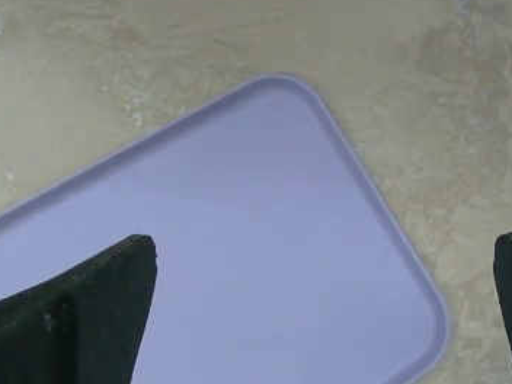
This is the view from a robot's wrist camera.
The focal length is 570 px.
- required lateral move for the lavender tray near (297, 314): left
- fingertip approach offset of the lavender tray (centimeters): 8.3
